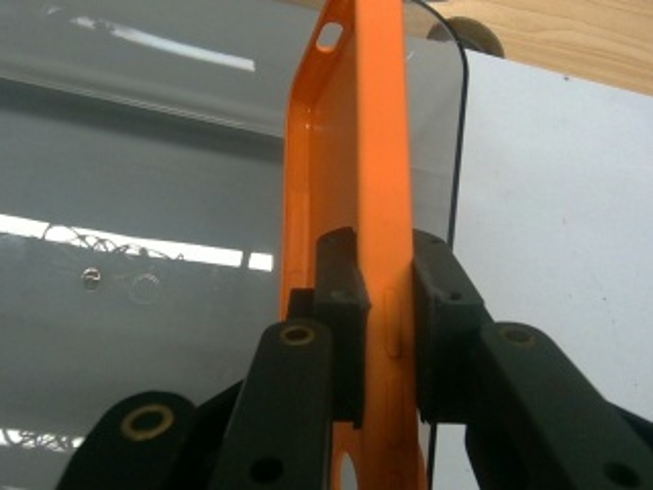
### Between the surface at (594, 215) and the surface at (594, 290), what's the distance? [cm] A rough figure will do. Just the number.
4

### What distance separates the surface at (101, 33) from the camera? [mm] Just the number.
212

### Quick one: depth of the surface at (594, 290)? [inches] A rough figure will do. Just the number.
9

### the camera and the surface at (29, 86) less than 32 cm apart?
Yes

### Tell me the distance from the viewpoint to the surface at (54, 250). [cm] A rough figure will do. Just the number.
19

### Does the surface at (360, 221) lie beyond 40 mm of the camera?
Yes

